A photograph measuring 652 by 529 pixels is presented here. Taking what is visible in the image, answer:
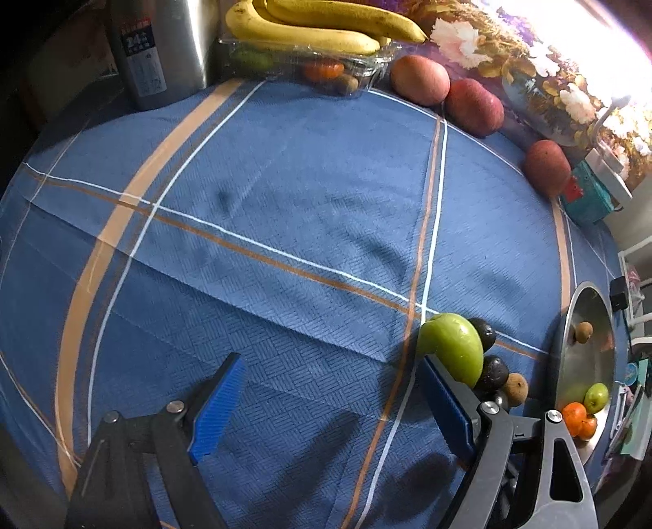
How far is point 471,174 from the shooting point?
20.5cm

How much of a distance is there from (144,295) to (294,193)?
122 mm

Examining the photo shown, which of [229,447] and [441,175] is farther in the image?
[441,175]

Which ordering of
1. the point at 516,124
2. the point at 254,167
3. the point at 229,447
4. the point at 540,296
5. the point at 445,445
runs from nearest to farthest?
the point at 229,447, the point at 445,445, the point at 254,167, the point at 540,296, the point at 516,124

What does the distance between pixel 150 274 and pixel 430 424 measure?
0.678ft

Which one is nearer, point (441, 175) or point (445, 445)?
point (445, 445)

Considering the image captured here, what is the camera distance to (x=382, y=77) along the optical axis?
19.8 centimetres

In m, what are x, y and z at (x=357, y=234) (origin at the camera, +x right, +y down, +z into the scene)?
(0.018, -0.034, 0.162)

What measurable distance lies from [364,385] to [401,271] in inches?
3.02

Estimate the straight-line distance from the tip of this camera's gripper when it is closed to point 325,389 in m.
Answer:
0.024

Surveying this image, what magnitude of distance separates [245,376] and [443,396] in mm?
102

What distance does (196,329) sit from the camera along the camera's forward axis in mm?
129

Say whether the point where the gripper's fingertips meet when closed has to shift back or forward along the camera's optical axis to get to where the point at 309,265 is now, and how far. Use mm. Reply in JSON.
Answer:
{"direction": "forward", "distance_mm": 21}

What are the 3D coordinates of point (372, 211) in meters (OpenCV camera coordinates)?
(0.030, -0.053, 0.171)

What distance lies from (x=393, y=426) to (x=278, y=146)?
0.709 feet

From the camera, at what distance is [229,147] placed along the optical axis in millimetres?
166

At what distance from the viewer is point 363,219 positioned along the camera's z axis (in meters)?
0.168

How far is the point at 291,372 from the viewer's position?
5.25 inches

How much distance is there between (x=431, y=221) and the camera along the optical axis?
17.8cm

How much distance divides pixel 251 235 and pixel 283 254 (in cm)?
2.4

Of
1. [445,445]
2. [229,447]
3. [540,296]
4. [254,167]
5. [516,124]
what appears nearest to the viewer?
[229,447]

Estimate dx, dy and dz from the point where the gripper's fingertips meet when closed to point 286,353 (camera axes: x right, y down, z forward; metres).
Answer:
(-0.024, 0.003, 0.005)

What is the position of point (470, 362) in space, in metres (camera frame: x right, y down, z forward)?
(0.080, 0.043, 0.121)

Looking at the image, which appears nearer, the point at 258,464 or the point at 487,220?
the point at 258,464

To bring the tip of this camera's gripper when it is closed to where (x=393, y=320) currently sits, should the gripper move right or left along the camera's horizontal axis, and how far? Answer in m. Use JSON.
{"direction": "right", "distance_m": 0.040}

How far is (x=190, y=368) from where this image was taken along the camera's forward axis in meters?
0.123

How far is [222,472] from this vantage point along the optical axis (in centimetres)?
10.8
